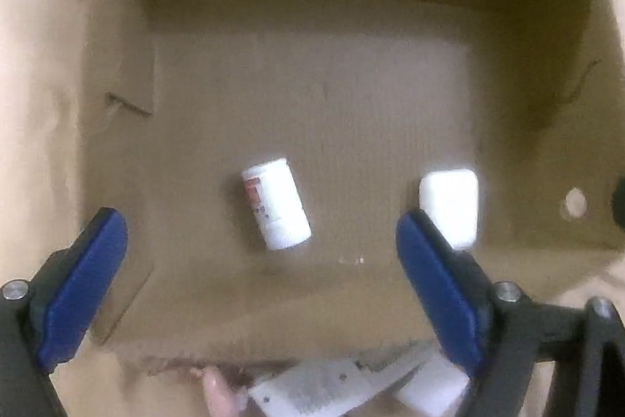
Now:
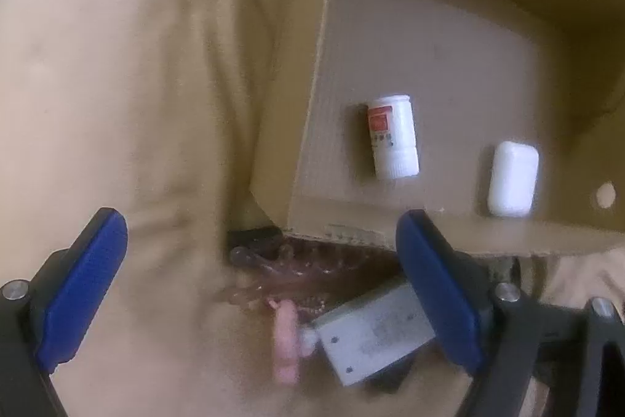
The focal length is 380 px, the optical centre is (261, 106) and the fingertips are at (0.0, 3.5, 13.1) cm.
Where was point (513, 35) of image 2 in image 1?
[429, 41]
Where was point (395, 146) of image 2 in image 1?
[271, 217]
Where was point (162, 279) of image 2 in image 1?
[92, 358]
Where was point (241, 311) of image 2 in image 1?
[164, 381]
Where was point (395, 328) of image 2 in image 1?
[325, 389]
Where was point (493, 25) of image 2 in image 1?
[400, 36]
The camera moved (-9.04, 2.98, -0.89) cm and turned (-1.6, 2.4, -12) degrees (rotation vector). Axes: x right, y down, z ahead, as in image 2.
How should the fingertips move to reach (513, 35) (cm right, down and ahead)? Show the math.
Match in image 1: (429, 41)
Lens distortion: too large to triangulate
Depth by eye ~ 25.5 cm
Right of the camera ~ 20.5 cm
Down from the camera ~ -5.7 cm
Offset = (right, down, depth) - fingertips = (20.5, -5.7, 25.5) - (0.0, 3.5, 13.1) = (20.5, -9.2, 12.4) cm
Between the fingers? no
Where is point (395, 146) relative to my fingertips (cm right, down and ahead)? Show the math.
Match in image 1: (271, 217)
Lens distortion: small
Without the rotation = (271, 217) rotated by (1.6, -2.4, 12) degrees = (233, 204)
Parallax in x = 233 - 395 = -162 px
Pixels from centre = 233 - 261 = -28 px
Depth = (focal length * move right - pixels from centre * move ahead) / parallax = (380 * (-9.04) - (-28) * (-0.89)) / (-162) = (-3435.2 - 24.92) / (-162) = -3460.12 / (-162) = 21.4 cm
Right of the camera ~ 7.9 cm
Down from the camera ~ 2.4 cm
Offset = (right, down, depth) - fingertips = (7.9, 2.4, 21.4) - (0.0, 3.5, 13.1) = (7.9, -1.1, 8.3) cm
Between the fingers? no
